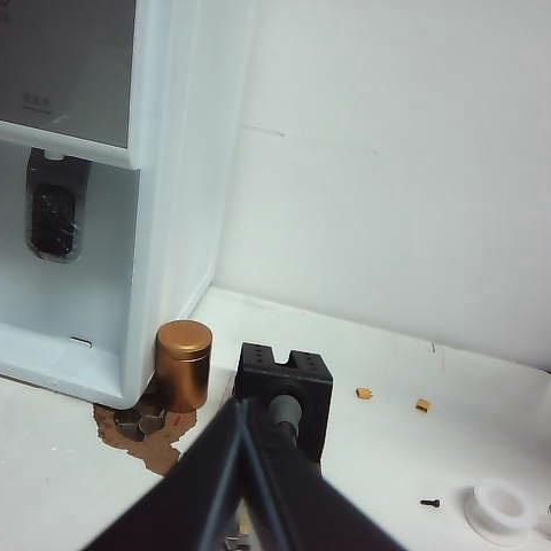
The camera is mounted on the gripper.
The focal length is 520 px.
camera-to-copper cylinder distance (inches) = 17
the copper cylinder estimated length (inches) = 3
